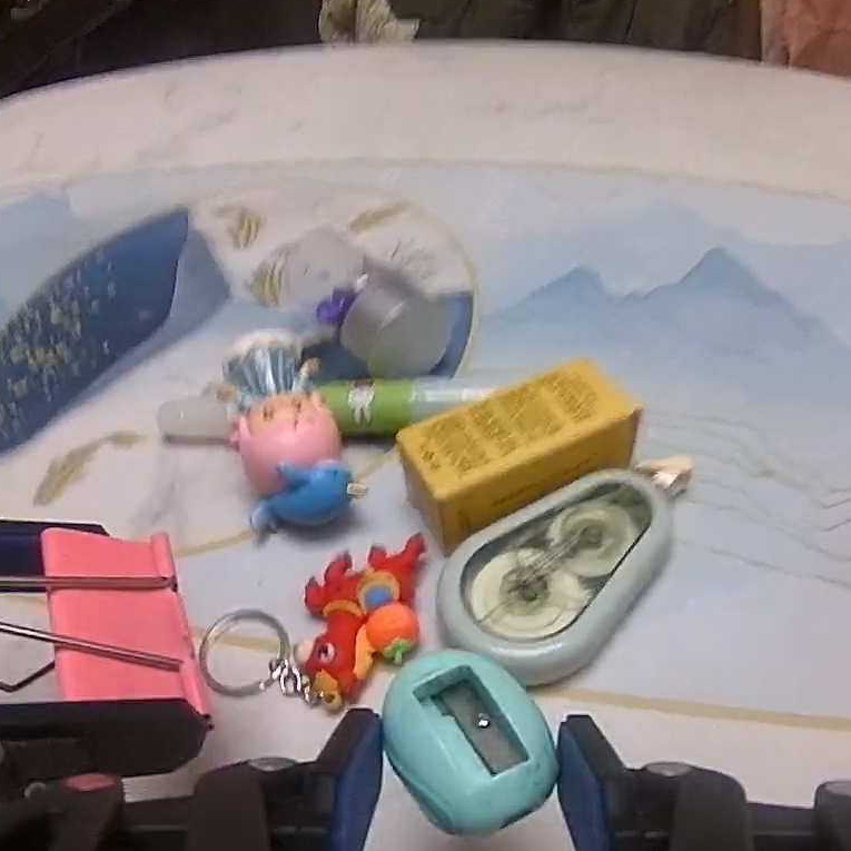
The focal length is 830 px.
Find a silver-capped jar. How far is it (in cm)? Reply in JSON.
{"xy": [378, 310], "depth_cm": 28.8}
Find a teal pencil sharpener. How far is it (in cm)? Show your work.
Location: (469, 758)
Endpoints: (402, 783), (530, 696)
Apparent size = √((530 - 402)² + (783 - 696)²) = 155 px
Physical size ≈ 2.7 cm
Depth = focal length · physical size / apparent size = 830 · 2.7 / 155 = 14.5 cm
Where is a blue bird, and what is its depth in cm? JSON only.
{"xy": [307, 498], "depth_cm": 26.3}
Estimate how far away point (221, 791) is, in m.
0.096
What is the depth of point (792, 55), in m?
0.873
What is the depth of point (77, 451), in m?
0.314
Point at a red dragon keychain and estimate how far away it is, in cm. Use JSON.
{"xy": [365, 630], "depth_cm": 24.4}
